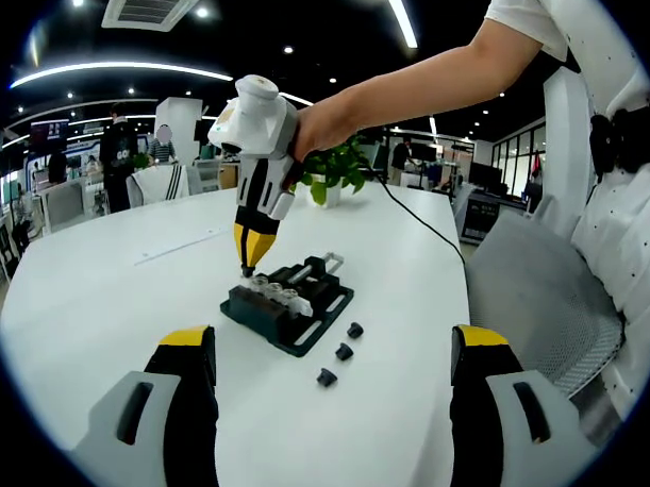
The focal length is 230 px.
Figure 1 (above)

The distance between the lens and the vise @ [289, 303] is 25 centimetres.
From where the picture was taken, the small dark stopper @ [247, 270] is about 27 centimetres away.
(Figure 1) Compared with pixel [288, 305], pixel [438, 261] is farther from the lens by 23 centimetres.
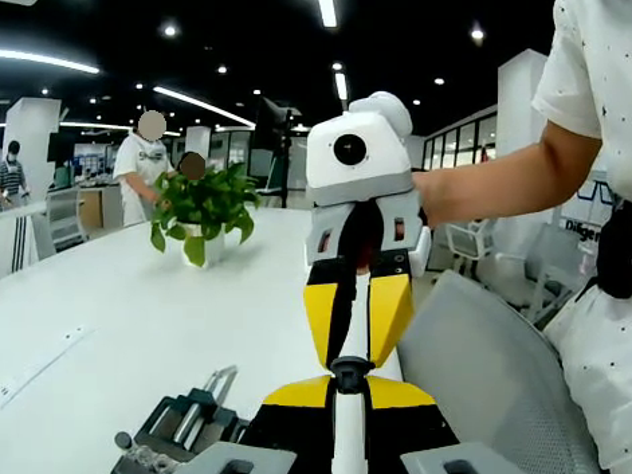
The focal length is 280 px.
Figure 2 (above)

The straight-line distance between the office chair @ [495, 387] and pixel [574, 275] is 154 centimetres.
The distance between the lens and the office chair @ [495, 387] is 24 centimetres.
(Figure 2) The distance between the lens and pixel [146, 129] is 142 centimetres.
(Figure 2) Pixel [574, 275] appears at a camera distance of 111 centimetres.
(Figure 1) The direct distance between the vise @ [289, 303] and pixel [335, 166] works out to 67 centimetres.
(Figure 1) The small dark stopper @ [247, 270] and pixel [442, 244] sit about 54 centimetres from each other.
